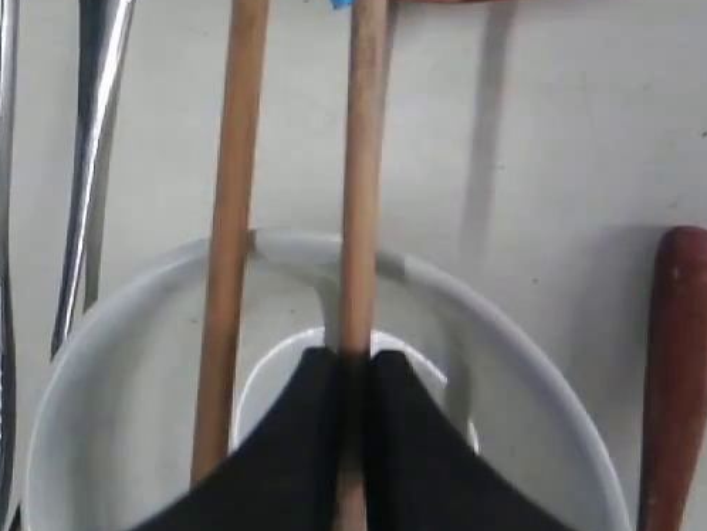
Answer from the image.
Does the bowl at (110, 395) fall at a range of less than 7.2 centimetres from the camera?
Nope

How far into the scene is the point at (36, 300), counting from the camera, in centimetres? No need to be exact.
I'd estimate 22 centimetres.

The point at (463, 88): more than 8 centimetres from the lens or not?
Yep

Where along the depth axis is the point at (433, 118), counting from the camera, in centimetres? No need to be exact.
Maybe 18 centimetres.

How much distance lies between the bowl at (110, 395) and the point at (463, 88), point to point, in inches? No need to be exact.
roughly 4 inches

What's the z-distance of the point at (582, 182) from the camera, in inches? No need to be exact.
I'd say 7 inches.

